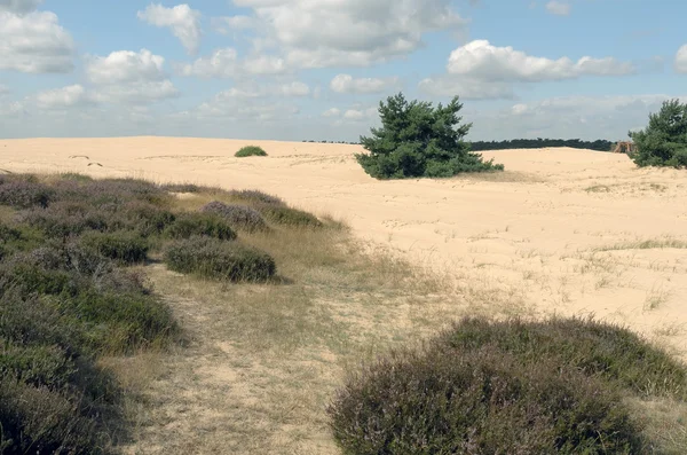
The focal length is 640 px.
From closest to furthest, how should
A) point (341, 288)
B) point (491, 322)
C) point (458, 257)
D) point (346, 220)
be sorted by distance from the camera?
point (491, 322), point (341, 288), point (458, 257), point (346, 220)

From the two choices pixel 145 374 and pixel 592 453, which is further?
pixel 145 374

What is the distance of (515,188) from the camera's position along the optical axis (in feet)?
71.7

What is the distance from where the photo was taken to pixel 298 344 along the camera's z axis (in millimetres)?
5945

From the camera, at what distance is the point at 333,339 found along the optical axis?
244 inches

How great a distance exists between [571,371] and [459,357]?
71 centimetres

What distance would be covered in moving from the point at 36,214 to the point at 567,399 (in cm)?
879

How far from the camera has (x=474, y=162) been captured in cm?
2555

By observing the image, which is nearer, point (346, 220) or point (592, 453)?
point (592, 453)

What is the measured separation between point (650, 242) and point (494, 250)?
10.8 ft

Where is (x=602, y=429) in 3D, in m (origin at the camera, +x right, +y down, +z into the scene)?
(1.47, 1.14, 3.63)

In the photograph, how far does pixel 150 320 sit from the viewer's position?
18.7 feet

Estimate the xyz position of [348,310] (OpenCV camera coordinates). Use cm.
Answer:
(6, 97, 754)

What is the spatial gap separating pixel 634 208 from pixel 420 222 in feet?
23.1

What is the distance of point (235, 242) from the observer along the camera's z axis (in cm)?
980

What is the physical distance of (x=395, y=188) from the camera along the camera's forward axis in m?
22.0

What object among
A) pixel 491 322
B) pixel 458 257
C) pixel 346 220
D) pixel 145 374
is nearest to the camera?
pixel 145 374

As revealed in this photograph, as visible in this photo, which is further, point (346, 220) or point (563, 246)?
point (346, 220)

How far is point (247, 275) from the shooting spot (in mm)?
8391

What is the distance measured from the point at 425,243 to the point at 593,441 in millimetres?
9185

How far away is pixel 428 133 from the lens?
83.4 feet

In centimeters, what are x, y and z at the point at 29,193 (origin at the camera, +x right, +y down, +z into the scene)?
(-608, -66, 1237)

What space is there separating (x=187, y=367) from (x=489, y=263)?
668 cm
